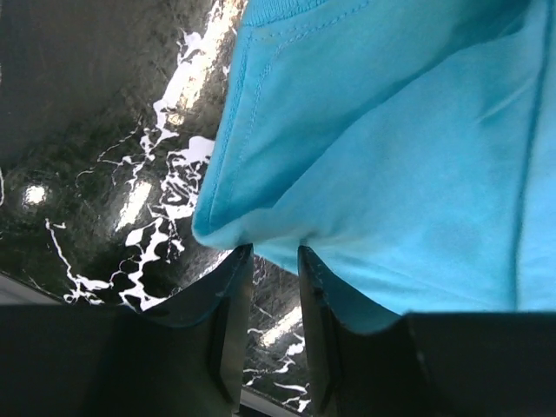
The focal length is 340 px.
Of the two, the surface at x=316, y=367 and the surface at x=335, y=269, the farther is the surface at x=335, y=269.
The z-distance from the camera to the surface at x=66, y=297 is 8.2 inches.
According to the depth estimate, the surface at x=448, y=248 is 5.6 inches from the camera.
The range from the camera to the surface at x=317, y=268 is 4.5 inches.
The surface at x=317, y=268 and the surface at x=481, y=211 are 2.9 inches apart.
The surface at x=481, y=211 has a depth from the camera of 5.3 inches.
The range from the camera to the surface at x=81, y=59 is 4.8 inches.
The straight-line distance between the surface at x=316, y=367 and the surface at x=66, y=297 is 7.5 inches.
